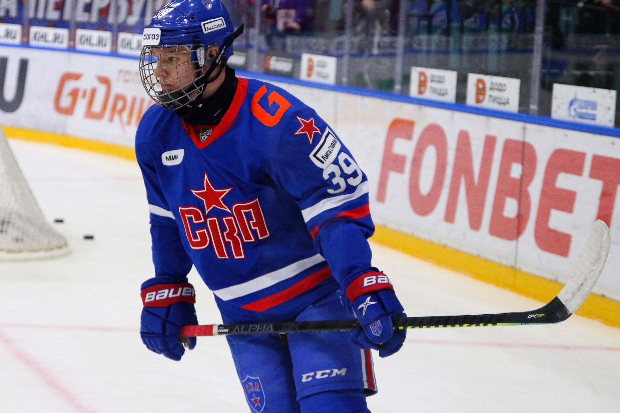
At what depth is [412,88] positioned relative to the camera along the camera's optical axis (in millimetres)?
10777

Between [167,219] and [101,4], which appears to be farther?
[101,4]

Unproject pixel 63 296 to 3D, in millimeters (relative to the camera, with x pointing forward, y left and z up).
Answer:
(8304, 1125, -411)

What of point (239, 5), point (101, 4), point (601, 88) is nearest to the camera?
point (601, 88)

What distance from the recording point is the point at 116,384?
6.26 metres

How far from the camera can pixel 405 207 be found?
10.3 meters

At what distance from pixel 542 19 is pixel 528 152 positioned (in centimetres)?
85

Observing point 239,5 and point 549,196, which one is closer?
point 549,196

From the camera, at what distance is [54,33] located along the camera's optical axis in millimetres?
17456

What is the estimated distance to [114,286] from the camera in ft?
28.7

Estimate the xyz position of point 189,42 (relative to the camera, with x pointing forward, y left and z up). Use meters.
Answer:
(3.65, 0.24, 0.33)

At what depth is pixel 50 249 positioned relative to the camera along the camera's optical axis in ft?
31.6

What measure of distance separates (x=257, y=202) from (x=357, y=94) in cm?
764

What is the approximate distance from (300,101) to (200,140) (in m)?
0.23

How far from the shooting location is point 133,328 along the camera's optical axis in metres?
7.55

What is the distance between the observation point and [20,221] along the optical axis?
9.66 metres

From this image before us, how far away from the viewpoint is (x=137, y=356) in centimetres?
685

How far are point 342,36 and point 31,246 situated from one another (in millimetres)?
3449

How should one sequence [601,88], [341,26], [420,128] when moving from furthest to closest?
[341,26] > [420,128] > [601,88]

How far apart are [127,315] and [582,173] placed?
2.12 metres

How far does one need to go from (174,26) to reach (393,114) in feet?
23.1

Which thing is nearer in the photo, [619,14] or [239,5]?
[619,14]

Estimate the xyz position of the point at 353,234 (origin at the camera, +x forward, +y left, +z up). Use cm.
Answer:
(348, -8, -5)
